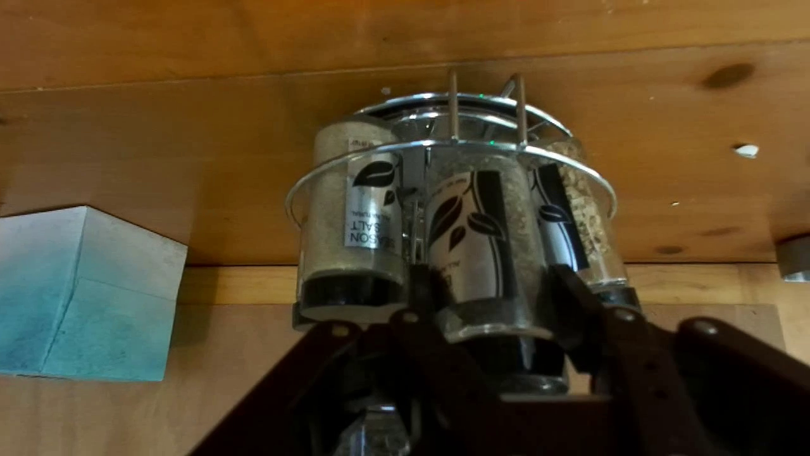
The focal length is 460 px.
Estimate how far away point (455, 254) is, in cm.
15.5
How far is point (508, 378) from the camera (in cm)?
13.8
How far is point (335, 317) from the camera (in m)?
0.171
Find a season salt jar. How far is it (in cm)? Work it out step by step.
Location: (485, 247)
Edges: (427, 245), (540, 240)
Apparent size = sqrt((540 - 427)**2 + (245 - 240)**2) = 113 px
Physical size ~ 4.0 cm
Distance = focal length * physical size / apparent size = 460 * 4.0 / 113 = 16.3 cm
